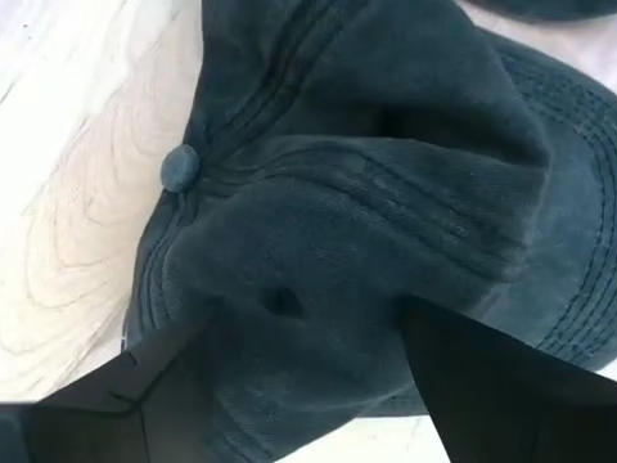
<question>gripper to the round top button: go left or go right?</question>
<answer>It's left for the round top button.</answer>
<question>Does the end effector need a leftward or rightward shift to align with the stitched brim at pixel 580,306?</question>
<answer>Right for the stitched brim at pixel 580,306.</answer>
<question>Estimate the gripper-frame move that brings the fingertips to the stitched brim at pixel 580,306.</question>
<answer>Move 0.110 m right, 0.025 m down and 0.044 m forward.</answer>
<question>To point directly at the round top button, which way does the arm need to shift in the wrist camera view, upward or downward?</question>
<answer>Up, as the camera sees it.</answer>
